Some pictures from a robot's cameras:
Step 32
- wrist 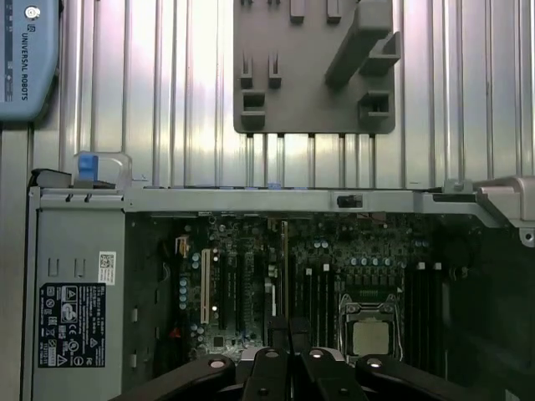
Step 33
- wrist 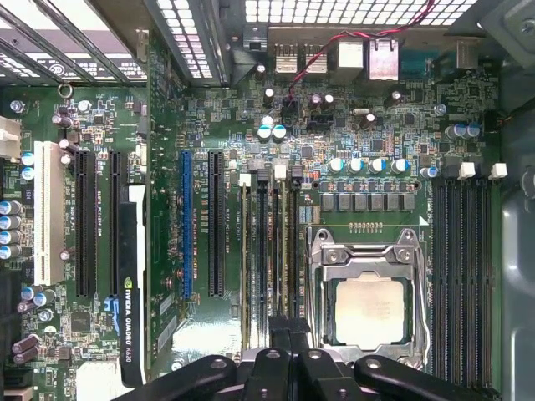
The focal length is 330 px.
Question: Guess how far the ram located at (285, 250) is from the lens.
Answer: Approximately 21.1 cm

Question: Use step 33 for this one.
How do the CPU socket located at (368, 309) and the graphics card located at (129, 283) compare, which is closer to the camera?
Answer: The graphics card

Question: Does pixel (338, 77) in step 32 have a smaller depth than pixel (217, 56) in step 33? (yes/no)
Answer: No

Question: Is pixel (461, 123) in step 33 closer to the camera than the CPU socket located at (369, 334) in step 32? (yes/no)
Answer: Yes

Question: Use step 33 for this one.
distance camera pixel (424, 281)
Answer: Approximately 21.5 cm

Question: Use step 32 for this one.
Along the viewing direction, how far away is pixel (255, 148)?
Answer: Approximately 42.5 cm

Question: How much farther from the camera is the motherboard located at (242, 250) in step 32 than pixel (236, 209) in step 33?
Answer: 18.9 cm

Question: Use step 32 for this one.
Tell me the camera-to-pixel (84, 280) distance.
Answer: Approximately 25.0 cm

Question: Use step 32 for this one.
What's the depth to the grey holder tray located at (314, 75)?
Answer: Approximately 42.3 cm

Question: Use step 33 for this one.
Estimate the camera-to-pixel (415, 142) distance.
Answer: Approximately 21.5 cm

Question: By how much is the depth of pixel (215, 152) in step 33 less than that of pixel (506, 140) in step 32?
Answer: 23.3 cm

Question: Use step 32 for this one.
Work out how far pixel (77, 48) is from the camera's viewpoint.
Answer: Approximately 42.1 cm

